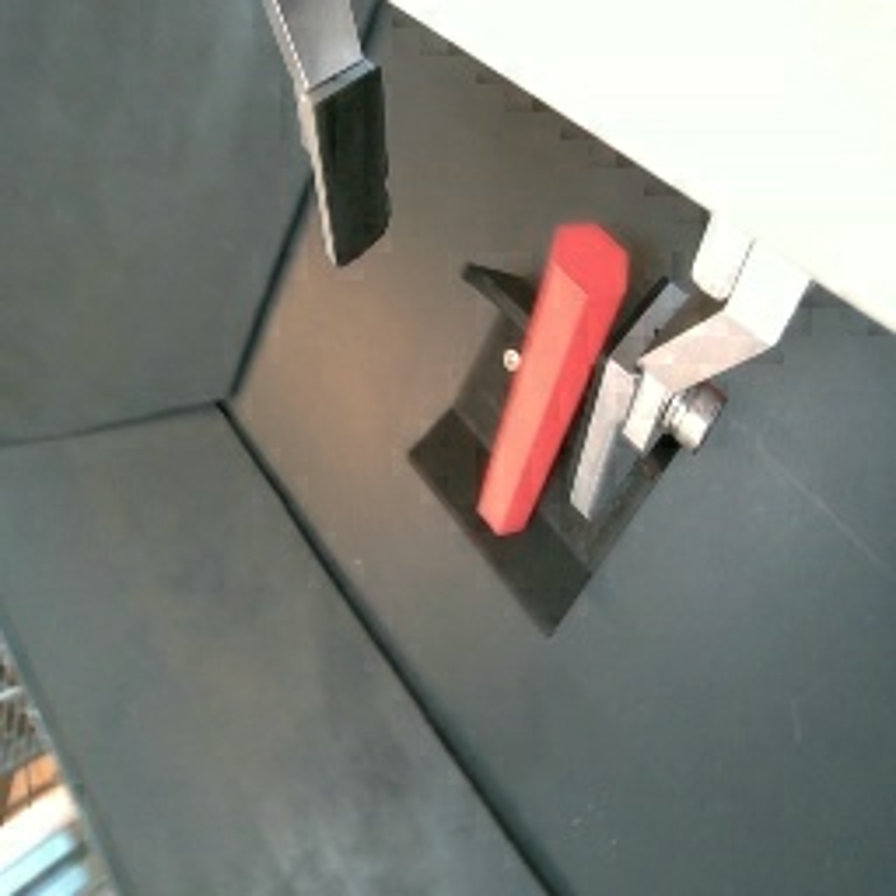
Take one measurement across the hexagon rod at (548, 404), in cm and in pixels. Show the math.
Real size ≈ 15.1 cm
Endpoints: (511, 534), (600, 228)
Size in the image = √((600 − 511)² + (534 − 228)²) = 319 px
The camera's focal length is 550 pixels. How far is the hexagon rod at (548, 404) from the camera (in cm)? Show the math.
Depth = focal length × real size / size in the image = 550 × 15.1 / 319 = 26.0 cm
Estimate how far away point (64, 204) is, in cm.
39.0
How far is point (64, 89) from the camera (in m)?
0.361
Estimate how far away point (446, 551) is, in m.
0.384
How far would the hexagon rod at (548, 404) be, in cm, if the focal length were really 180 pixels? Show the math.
Depth = focal length × real size / size in the image = 180 × 15.1 / 319 = 8.5 cm
